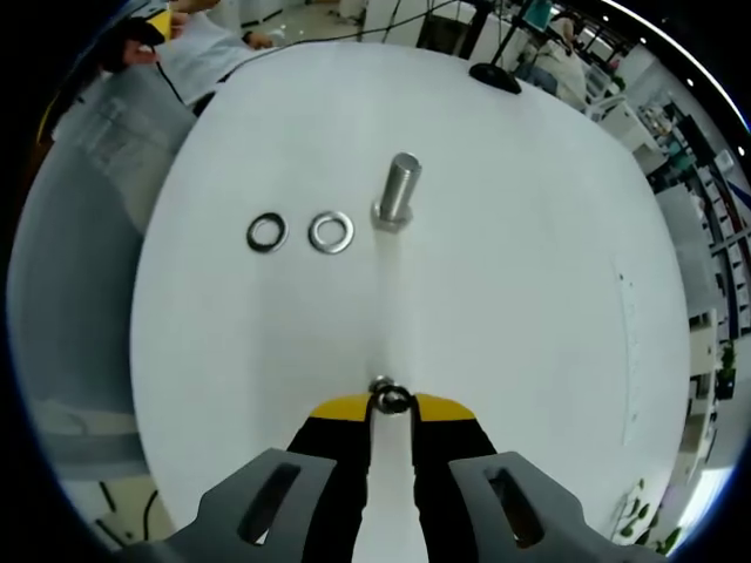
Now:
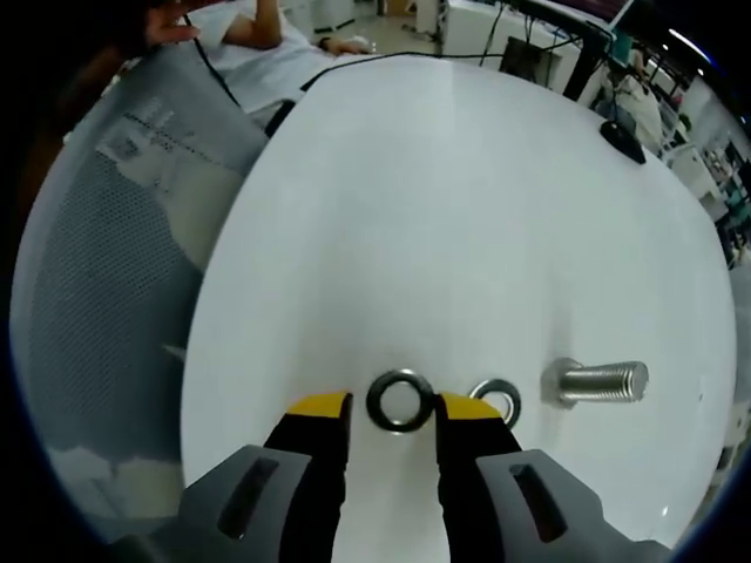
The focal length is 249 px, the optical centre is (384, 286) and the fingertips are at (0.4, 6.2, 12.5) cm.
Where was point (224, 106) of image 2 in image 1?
[170, 100]
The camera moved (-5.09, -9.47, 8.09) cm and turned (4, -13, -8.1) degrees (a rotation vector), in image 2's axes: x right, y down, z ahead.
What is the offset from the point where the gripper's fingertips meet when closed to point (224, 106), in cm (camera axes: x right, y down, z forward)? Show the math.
In image 1: (170, 100)
Lens distortion: too large to triangulate
Estimated depth ≈ 14.1 cm
Right of the camera ≈ -14.1 cm
Down from the camera ≈ -15.9 cm
From the fingertips = (right, down, depth) - fingertips = (-14.1, -15.9, 14.1) - (0.4, 6.2, 12.5) = (-14.5, -22.1, 1.6) cm
Between the fingers? no
